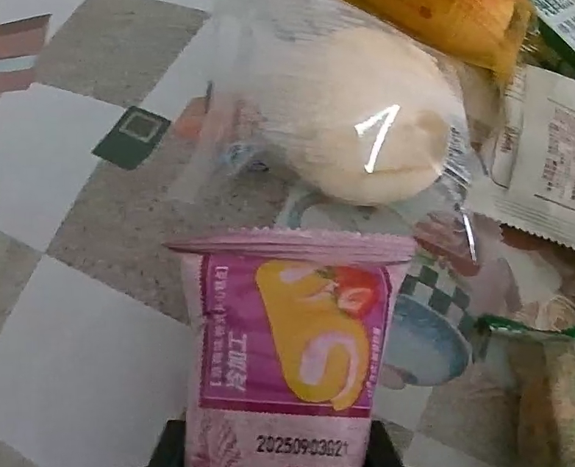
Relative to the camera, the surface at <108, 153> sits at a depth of 15.0 cm.
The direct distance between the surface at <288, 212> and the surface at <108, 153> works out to 6.7 cm.
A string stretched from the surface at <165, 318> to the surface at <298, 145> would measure 6.3 cm.
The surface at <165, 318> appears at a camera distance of 12.9 cm.
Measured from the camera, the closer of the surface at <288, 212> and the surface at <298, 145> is the surface at <298, 145>.
